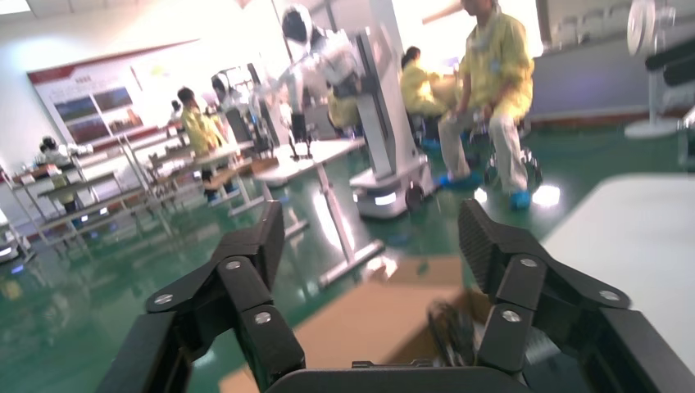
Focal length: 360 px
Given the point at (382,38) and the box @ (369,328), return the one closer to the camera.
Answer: The box @ (369,328).
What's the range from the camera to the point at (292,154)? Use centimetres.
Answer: Around 213.0 centimetres.
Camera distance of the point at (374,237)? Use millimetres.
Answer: Around 2475 millimetres.
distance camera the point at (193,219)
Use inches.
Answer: Around 173.4 inches.
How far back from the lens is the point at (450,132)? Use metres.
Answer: Around 2.593 metres.
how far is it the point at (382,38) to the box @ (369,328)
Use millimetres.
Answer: Around 2337 millimetres.
